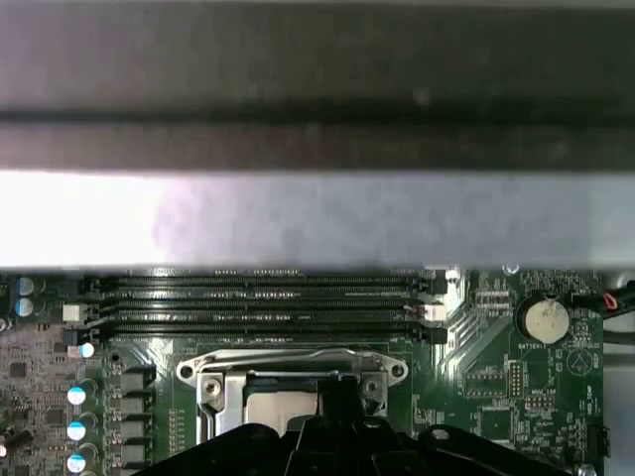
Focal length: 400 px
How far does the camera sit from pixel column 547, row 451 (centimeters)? 17.8
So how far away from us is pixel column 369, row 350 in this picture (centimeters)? 17.4
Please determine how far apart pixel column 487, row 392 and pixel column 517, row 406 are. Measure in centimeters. 1.5
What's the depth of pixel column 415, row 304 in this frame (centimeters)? 17.0
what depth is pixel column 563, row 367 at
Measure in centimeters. 17.9
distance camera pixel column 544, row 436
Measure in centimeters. 17.8
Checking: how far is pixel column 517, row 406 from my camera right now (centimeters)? 17.8
